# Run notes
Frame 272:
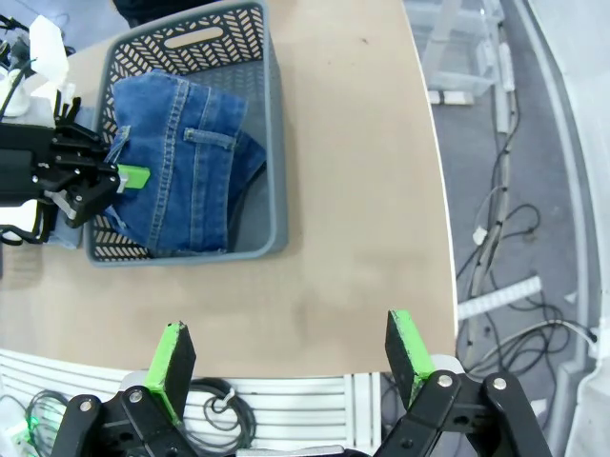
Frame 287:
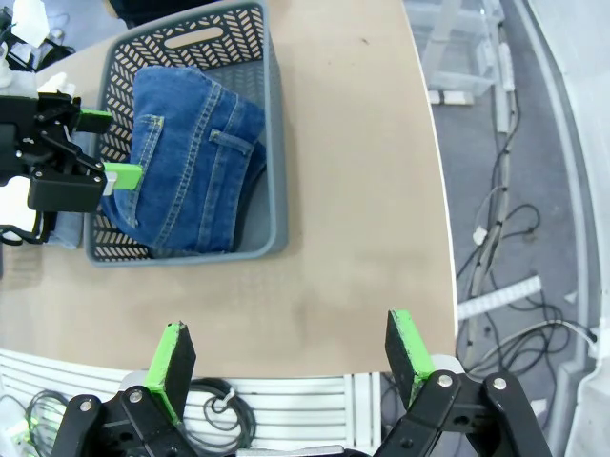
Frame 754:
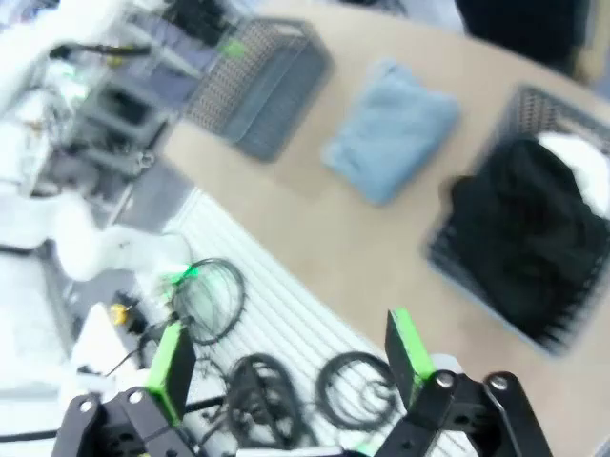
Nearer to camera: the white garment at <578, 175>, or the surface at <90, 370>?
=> the white garment at <578, 175>
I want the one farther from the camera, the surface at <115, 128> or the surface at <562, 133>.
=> the surface at <115, 128>
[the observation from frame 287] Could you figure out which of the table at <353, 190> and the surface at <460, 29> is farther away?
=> the surface at <460, 29>
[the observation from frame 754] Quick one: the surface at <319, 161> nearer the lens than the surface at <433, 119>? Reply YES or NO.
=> NO
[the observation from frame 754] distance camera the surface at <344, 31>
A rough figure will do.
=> 70 centimeters
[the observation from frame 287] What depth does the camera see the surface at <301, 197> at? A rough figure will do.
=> 44 centimeters
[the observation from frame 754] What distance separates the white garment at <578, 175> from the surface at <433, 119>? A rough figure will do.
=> 25 centimeters
